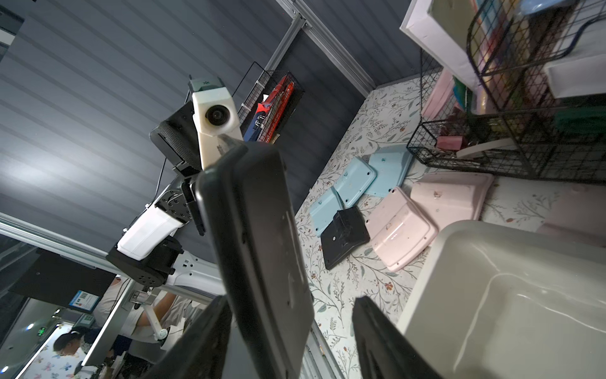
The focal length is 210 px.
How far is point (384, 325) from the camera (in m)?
0.072
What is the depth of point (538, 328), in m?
0.250
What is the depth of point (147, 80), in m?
0.668
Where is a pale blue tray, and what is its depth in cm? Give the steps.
Position in the image: (358, 175)
Opposite edges: (340, 198), (367, 164)
Apparent span = √((367 - 340)² + (198 - 164)²) = 43 px
True span ≈ 12.0 cm
Depth = focal length × true span / apparent span = 210 × 12.0 / 43 = 58.6 cm
